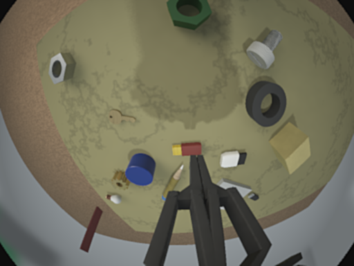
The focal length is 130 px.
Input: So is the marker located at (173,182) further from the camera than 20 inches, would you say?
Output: no
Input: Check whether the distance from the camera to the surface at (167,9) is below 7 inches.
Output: yes
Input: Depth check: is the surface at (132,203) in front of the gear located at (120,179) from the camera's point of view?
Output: no
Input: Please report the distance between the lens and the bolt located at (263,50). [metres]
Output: 0.088 metres
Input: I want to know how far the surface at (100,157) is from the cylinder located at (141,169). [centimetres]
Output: 9.2 centimetres
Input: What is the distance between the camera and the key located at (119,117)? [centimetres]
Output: 15.4 centimetres
